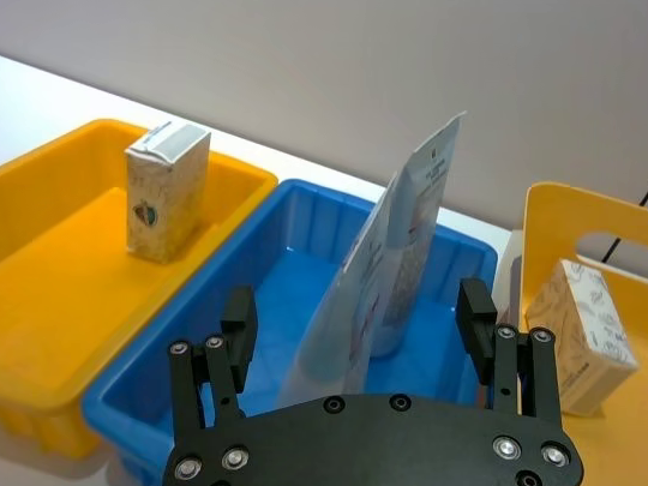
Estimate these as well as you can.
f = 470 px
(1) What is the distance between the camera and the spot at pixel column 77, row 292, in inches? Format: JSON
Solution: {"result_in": 13.4}
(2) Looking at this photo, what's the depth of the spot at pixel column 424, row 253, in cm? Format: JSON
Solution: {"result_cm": 29.6}
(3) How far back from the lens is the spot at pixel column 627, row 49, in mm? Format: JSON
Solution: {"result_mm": 380}
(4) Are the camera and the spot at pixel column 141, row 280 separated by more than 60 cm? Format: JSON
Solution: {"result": false}
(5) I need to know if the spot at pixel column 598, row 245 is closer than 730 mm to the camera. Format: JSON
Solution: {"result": true}
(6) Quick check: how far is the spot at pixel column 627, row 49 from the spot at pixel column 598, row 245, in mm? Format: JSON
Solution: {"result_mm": 199}
